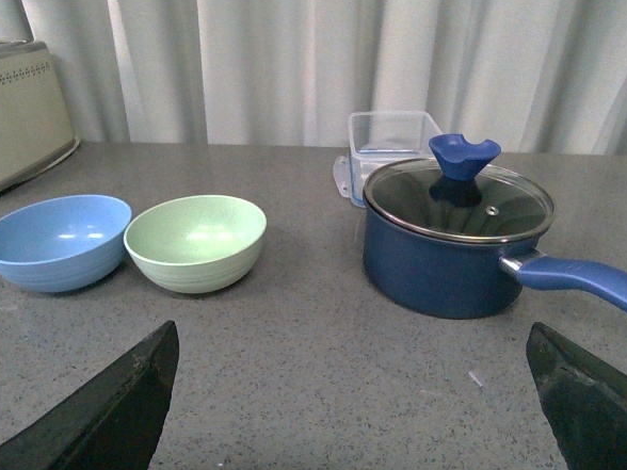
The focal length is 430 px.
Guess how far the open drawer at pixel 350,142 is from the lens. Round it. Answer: I don't see any open drawer in this image.
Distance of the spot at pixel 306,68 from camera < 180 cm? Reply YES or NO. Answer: YES
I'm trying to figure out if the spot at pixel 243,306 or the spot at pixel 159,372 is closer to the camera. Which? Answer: the spot at pixel 159,372
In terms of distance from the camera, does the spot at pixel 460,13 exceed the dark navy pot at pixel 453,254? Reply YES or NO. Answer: YES
